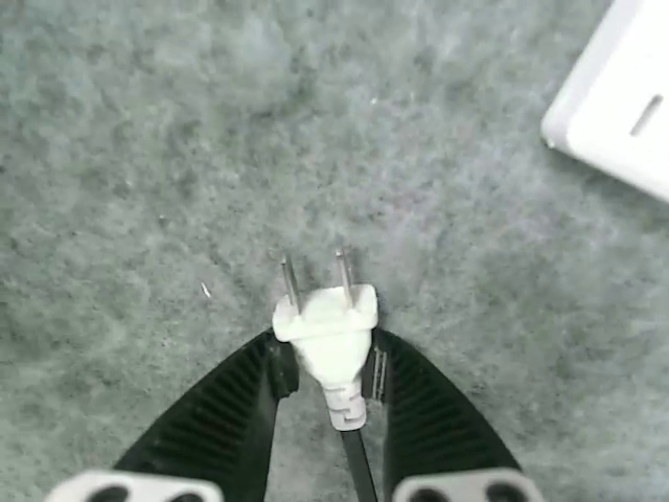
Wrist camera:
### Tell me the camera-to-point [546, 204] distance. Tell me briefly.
Looks like 111 mm.

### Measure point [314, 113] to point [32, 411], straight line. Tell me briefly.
That's roughly 152 mm.

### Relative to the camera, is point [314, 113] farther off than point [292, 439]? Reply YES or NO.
NO

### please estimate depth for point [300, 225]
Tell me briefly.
124 mm, roughly.

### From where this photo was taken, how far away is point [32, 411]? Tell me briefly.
Maybe 171 mm.

